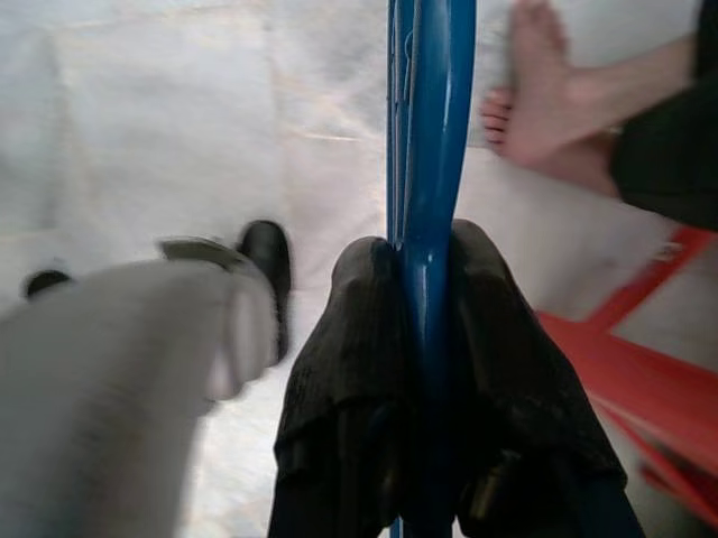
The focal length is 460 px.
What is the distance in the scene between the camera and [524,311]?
0.066m

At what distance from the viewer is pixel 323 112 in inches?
23.41

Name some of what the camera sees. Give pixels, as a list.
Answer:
- blue hanger (433,112)

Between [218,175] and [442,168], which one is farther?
[218,175]

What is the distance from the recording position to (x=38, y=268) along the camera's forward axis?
60.1 centimetres

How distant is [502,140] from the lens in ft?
2.009

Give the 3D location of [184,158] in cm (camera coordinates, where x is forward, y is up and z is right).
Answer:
(59.2, 13.6, -22.5)

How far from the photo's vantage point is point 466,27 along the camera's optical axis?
65 mm

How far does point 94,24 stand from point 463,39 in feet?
2.159

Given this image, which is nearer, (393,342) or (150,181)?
(393,342)

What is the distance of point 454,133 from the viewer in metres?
0.066

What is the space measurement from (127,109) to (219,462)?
0.507m

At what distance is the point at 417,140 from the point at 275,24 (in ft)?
1.944

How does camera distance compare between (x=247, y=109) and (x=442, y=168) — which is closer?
(x=442, y=168)

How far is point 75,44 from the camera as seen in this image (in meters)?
0.565

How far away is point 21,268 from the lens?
59.9 centimetres

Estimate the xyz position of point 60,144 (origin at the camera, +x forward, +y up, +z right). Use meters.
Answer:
(0.580, 0.153, -0.380)

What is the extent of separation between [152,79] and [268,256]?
0.269m
